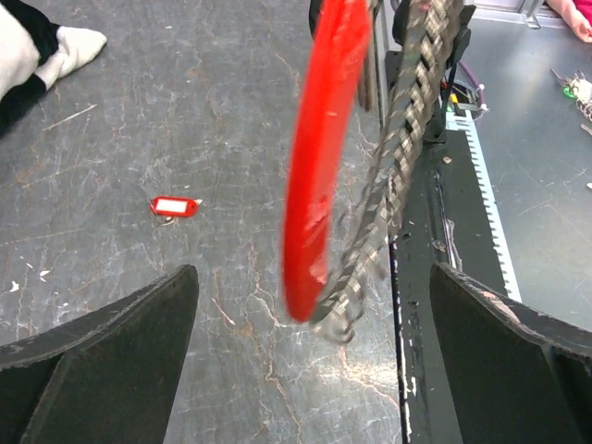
distance from camera to point (410, 352) (centimetres): 35
distance from camera to point (49, 396) (centimetres): 7
distance from camera to point (551, 61) (centimetres): 64
distance from camera to point (541, 221) (centimetres): 44
distance from camera to point (589, 30) (centimetres): 67
distance from camera to point (15, 127) (centimetres): 49
point (410, 352) → point (589, 30) length (centimetres): 70
